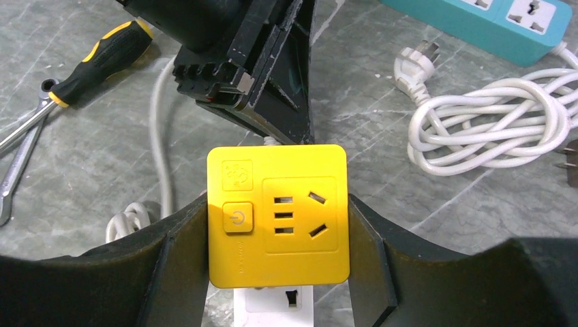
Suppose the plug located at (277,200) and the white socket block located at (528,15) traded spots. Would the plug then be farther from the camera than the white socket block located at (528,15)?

yes

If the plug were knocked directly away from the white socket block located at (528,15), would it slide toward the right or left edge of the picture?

left

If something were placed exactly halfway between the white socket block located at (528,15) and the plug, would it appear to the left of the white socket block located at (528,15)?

yes

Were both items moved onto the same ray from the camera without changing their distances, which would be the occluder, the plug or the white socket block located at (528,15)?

the plug

